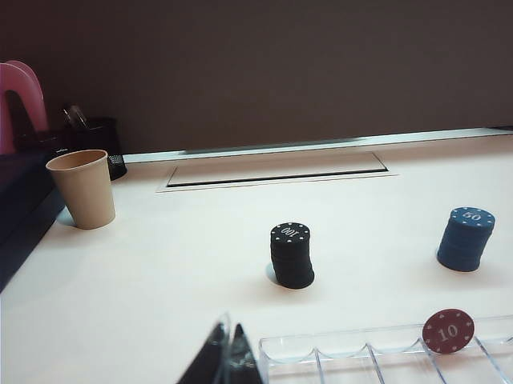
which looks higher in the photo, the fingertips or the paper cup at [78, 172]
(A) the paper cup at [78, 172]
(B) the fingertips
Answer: A
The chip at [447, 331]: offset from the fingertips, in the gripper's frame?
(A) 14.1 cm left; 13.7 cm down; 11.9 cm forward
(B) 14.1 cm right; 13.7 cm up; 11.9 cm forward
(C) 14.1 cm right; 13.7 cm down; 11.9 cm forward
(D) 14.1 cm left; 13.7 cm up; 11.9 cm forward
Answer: C
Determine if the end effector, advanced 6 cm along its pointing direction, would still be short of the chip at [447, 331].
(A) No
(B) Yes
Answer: B
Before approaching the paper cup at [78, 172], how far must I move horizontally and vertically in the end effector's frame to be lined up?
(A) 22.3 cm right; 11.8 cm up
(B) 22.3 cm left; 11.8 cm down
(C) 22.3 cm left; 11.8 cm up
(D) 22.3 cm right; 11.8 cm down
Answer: B
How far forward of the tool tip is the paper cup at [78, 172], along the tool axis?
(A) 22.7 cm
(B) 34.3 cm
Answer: B
